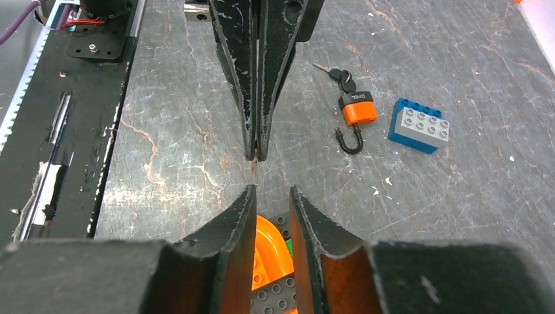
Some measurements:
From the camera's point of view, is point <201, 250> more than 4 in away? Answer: no
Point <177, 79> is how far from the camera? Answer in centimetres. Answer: 40 cm
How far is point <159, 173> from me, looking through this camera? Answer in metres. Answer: 0.34 m
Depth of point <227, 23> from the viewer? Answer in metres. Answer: 0.12 m
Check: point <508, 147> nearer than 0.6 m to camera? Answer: yes
